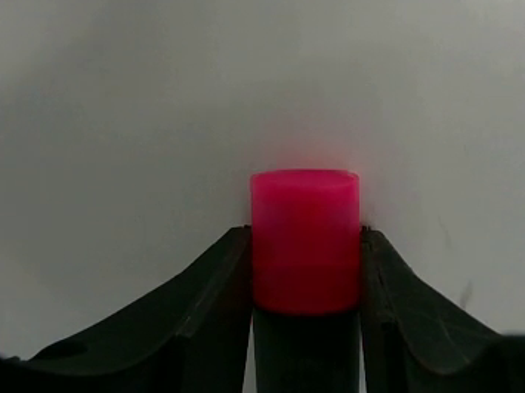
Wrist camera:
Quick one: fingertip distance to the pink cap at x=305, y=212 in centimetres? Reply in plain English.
The fingertips are 2.7 cm from the pink cap at x=305, y=212.
